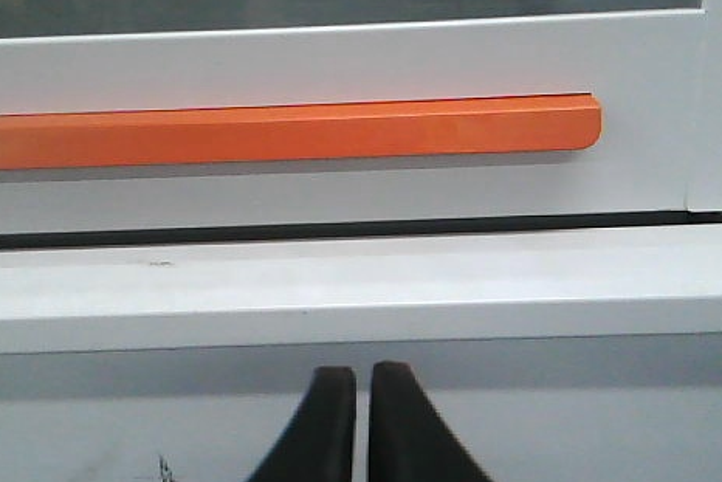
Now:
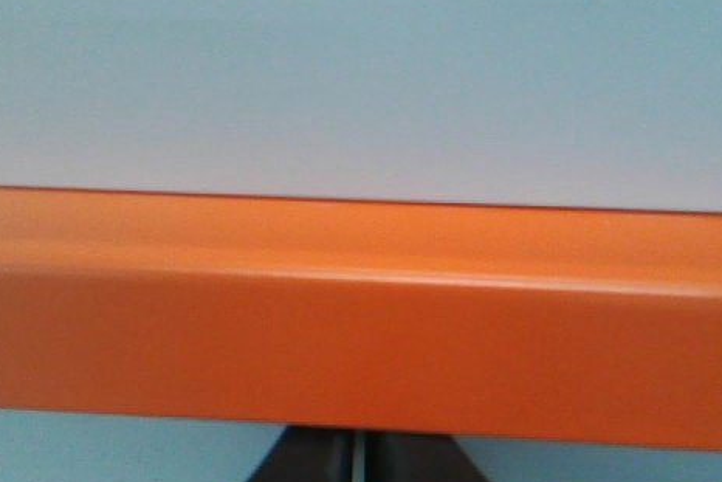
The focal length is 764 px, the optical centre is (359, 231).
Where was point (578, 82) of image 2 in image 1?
[366, 52]
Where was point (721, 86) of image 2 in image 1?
[402, 51]
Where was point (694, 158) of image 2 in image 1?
[399, 72]
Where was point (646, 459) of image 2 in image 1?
[403, 171]
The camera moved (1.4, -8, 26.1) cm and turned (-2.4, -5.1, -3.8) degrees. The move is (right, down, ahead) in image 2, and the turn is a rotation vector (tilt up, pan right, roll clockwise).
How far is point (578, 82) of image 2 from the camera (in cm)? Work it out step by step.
Match in image 1: (366, 52)
Lens distortion: small
Corrected for the turn = (366, 52) rotated by (2.4, 5.1, 3.8) degrees = (448, 20)
Parallax in x = 448 - 578 = -130 px
Pixels from centre = 448 - 359 = 89 px
Depth = (focal length * move right - pixels from centre * move ahead) / parallax = (764 * 1.4 - 89 * 26.1) / (-130) = (1069.6 - 2322.9) / (-130) = -1253.3 / (-130) = 9.6 cm
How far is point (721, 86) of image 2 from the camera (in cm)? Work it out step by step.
Match in image 1: (402, 51)
Lens distortion: small
Corrected for the turn = (402, 51) rotated by (2.4, 5.1, 3.8) degrees = (485, 21)
Parallax in x = 485 - 721 = -236 px
Pixels from centre = 485 - 359 = 126 px
Depth = (focal length * move right - pixels from centre * move ahead) / parallax = (764 * 1.4 - 126 * 26.1) / (-236) = (1069.6 - 3288.6) / (-236) = -2219 / (-236) = 9.4 cm
